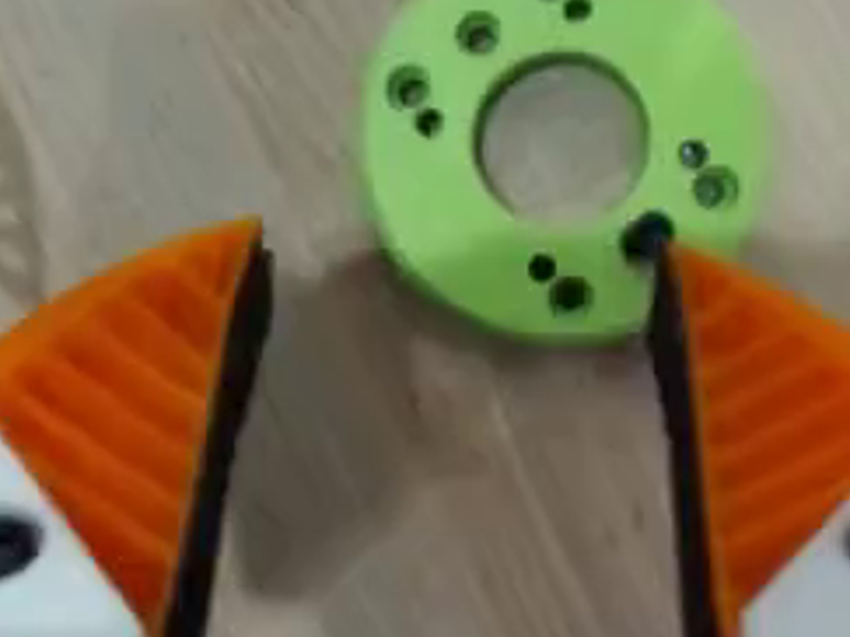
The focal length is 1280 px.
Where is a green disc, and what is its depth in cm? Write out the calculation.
Position in the image: (554, 1)
Edges: (365, 140), (767, 140)
Apparent size = 767 - 365 = 402 px
Physical size ≈ 8.6 cm
Distance from the camera = focal length × physical size / apparent size = 1280 × 8.6 / 402 = 27.4 cm
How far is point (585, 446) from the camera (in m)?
0.289
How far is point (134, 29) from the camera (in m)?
0.304
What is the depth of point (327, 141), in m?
0.299
